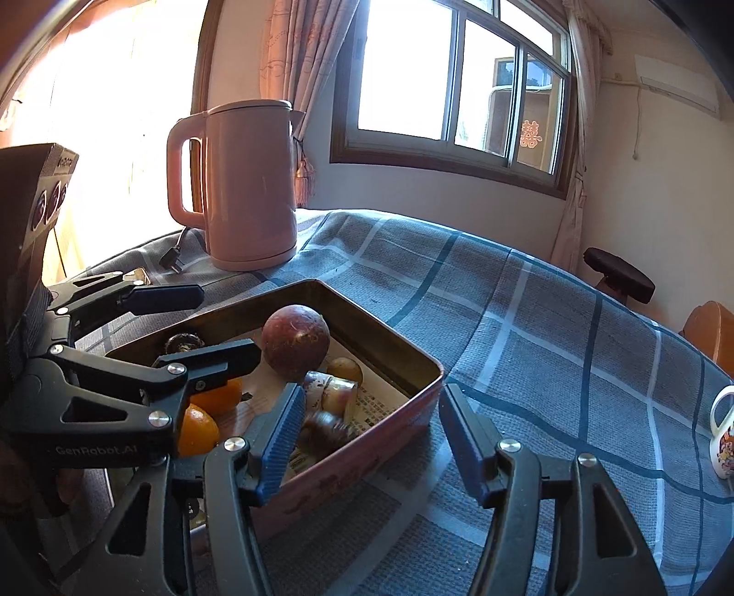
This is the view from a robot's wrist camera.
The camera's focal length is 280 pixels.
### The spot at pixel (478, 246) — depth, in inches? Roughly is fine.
13 in.

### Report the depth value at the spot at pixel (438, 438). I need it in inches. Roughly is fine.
7 in.

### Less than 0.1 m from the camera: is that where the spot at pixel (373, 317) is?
No.

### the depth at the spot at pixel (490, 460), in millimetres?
67 mm.

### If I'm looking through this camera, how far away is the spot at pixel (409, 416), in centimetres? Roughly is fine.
14 cm.

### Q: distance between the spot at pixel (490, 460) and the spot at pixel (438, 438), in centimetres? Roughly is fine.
11 cm.

